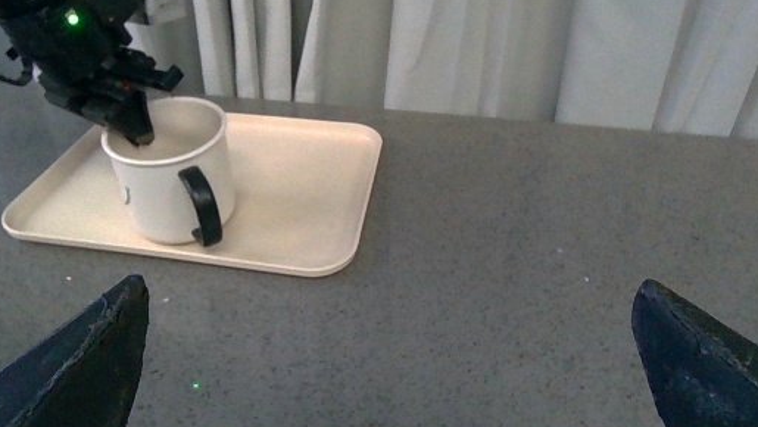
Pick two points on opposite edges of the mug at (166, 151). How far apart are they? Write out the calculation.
Physical size ≈ 12.1 cm
Opposite edges: (160, 98), (177, 243)
Size in the image = √((177 - 160)² + (243 - 98)²) = 146 px
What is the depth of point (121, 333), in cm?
8.7
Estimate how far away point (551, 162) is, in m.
0.588
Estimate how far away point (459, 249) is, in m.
0.474
